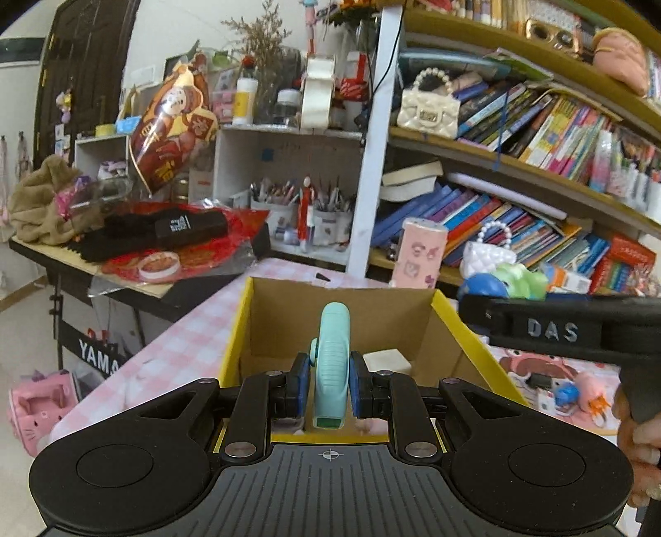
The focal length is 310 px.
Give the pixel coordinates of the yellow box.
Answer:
[455, 322]

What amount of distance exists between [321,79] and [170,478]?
0.610 meters

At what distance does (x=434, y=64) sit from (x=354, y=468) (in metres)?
0.689

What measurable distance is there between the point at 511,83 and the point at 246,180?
0.758m

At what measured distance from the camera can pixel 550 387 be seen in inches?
14.17

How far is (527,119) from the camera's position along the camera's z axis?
51.0cm

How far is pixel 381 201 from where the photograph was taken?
68.5 centimetres

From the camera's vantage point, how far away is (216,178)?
736 mm

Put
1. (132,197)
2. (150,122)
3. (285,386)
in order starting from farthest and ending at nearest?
(132,197), (150,122), (285,386)

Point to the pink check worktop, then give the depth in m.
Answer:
(182, 343), 0.385 m

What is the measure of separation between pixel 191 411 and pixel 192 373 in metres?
0.307

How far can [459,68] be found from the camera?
487 mm

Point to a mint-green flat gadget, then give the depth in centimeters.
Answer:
[331,364], 13.1 centimeters

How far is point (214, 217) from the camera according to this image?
61.7cm

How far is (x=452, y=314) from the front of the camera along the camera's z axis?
334 mm

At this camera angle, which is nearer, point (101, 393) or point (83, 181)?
point (101, 393)

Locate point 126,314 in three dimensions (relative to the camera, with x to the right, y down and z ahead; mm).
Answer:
(-805, 116, 1005)

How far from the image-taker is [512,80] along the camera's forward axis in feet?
1.577

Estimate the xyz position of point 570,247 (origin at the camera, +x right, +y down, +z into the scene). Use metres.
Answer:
(0.586, -0.092, 0.593)

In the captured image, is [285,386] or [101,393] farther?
[101,393]
